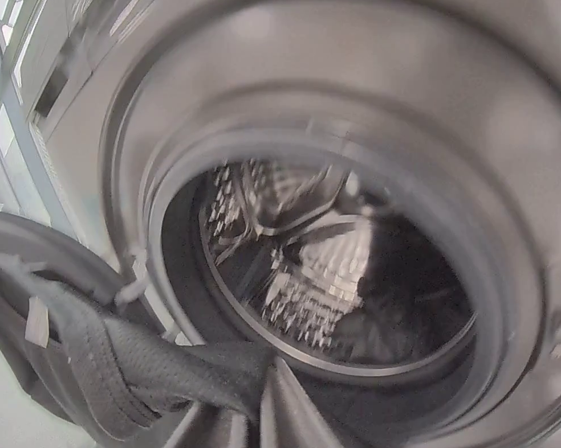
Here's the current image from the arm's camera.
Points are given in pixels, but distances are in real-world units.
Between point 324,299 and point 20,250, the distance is 503 millimeters.
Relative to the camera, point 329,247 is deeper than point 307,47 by 423 millimeters.
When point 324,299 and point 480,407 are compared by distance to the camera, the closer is point 480,407.
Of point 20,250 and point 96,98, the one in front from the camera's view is point 96,98.
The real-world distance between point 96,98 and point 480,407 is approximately 390 millimeters.
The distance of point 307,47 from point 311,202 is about 391 millimeters.
